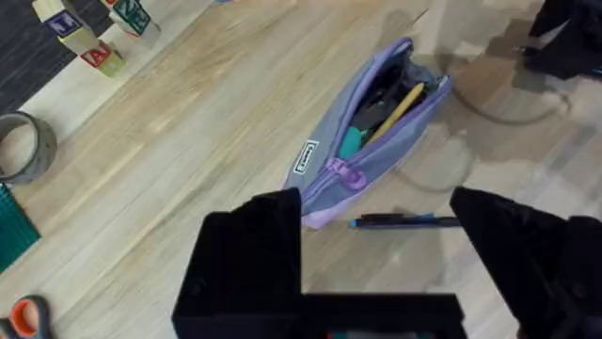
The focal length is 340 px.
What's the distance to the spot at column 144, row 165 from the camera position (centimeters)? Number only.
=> 45
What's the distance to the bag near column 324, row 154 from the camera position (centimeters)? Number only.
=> 34
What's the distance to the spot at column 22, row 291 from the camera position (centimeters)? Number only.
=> 43
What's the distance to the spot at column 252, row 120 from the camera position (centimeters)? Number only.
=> 44
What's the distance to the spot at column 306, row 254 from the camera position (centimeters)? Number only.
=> 40
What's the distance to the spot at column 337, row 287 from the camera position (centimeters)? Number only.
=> 39
